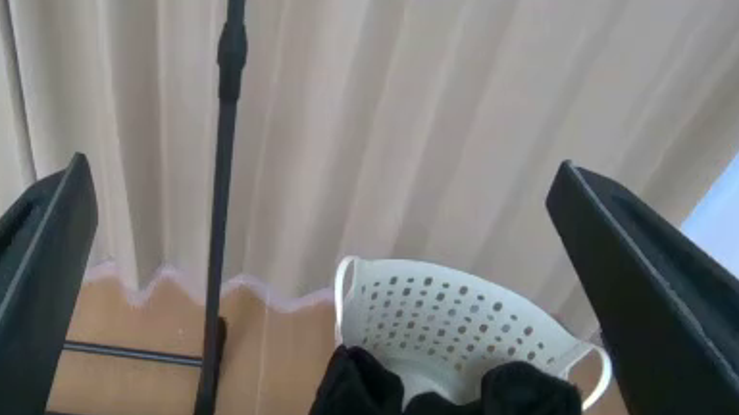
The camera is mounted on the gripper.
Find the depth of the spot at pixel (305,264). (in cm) 136.9 cm
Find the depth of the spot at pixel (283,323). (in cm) 142.1 cm
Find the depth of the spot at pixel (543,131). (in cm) 115.1 cm
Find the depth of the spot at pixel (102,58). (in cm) 96.1 cm
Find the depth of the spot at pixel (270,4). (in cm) 98.9 cm
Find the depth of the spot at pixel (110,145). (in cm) 108.9 cm
